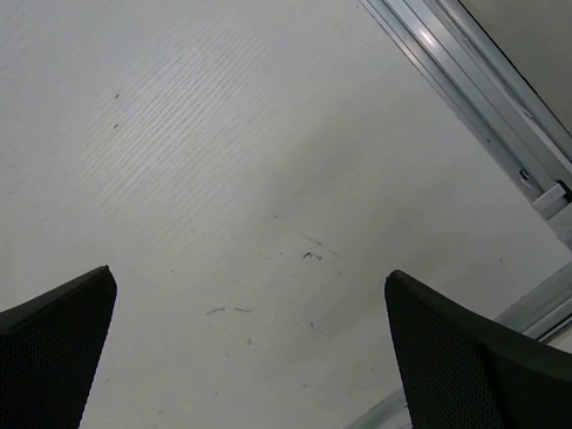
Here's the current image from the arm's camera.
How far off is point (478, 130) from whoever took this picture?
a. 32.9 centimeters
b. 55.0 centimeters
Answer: a.
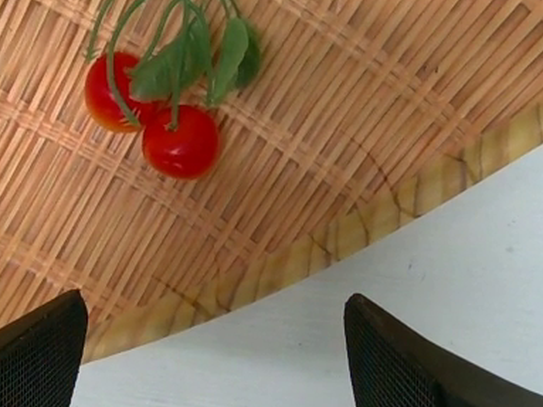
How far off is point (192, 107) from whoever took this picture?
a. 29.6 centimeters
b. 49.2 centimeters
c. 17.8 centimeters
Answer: c.
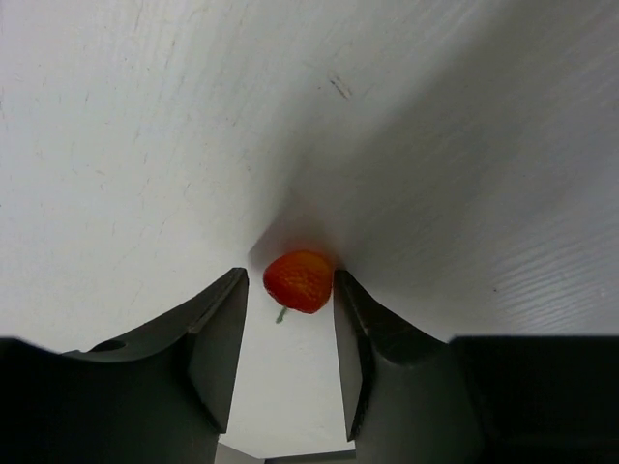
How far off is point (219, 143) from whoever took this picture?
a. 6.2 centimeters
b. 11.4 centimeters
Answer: b.
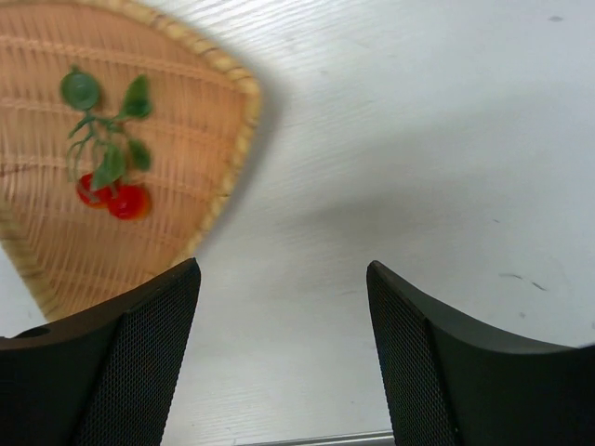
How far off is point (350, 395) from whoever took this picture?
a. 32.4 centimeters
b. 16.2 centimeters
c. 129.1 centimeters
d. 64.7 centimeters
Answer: a.
